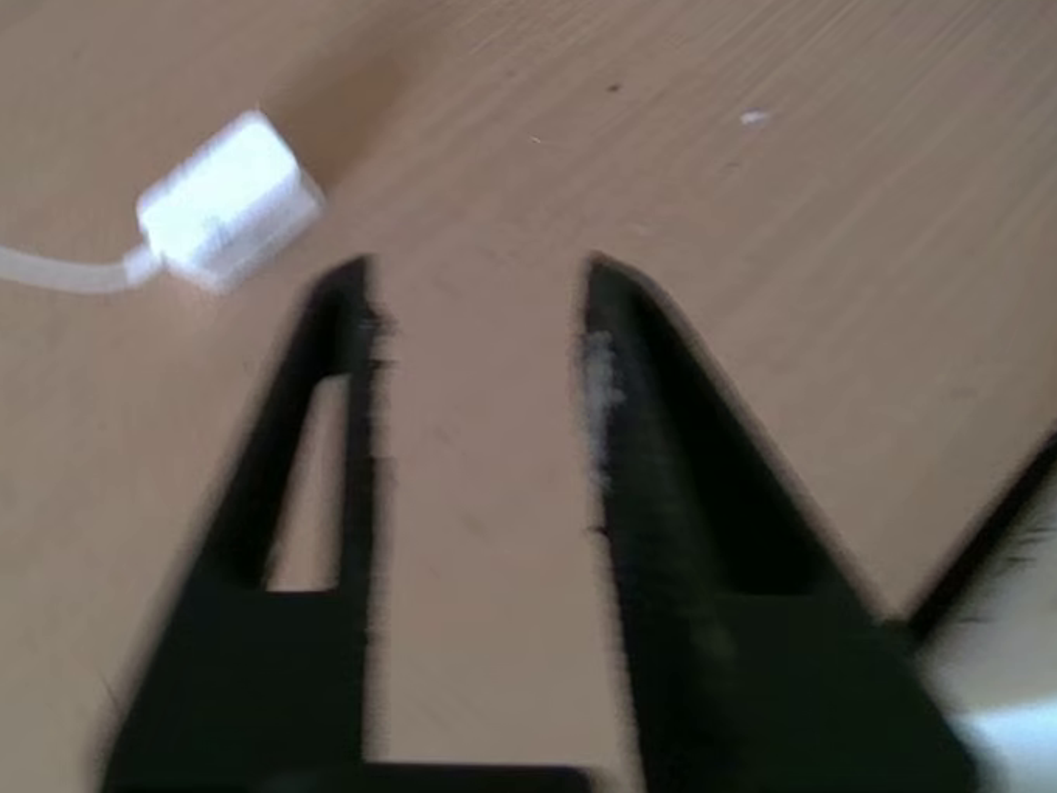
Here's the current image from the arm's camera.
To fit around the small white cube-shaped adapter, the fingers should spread 62 millimetres.
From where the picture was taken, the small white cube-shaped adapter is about 369 millimetres away.
